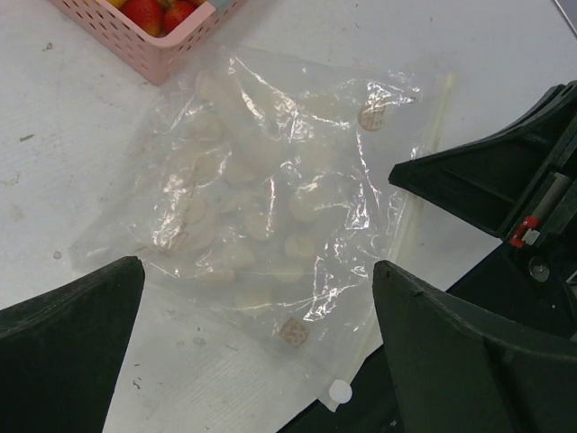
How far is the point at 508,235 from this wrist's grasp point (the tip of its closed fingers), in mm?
177

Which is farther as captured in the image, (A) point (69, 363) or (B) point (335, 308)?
(B) point (335, 308)

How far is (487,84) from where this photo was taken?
0.522 m

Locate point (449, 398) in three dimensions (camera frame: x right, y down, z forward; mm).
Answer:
(35, 40, 86)

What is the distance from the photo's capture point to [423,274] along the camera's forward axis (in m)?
0.435

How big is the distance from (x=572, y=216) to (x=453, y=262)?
218mm

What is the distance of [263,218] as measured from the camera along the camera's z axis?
15.35 inches

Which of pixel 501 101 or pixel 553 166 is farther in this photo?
pixel 501 101

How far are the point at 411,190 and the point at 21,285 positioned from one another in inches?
12.60

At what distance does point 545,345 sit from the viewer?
0.073m

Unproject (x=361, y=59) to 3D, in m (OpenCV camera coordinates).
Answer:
(0.086, -0.186, 0.467)

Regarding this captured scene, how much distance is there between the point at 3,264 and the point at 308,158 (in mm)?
299

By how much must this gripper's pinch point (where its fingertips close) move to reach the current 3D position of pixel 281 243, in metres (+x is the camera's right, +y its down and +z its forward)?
(0.005, 0.008, 0.242)

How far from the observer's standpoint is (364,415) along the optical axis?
0.380 meters

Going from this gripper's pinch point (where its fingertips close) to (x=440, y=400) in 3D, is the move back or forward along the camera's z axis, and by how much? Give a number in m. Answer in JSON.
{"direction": "back", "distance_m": 0.058}

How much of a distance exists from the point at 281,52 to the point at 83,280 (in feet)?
1.259

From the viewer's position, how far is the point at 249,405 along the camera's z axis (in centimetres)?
35.0

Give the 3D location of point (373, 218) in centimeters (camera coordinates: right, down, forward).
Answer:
(9.2, 0.3, 42.8)

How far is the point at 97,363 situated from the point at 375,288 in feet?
0.318

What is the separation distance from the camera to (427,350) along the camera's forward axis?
98mm

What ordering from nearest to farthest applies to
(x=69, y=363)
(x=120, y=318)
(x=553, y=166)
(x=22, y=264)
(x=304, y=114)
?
(x=69, y=363), (x=120, y=318), (x=553, y=166), (x=22, y=264), (x=304, y=114)

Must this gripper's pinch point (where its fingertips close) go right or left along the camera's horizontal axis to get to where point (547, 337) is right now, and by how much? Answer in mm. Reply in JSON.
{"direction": "right", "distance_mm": 65}

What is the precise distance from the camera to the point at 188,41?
36.0 centimetres

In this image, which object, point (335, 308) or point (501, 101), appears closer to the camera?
point (335, 308)

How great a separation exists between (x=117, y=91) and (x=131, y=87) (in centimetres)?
1.4

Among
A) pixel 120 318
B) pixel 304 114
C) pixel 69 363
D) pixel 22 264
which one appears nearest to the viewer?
pixel 69 363

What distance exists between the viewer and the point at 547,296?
18.74 inches
